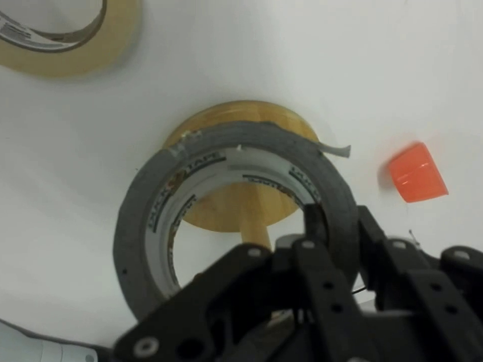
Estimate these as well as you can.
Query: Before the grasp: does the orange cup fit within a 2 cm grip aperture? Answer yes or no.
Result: no
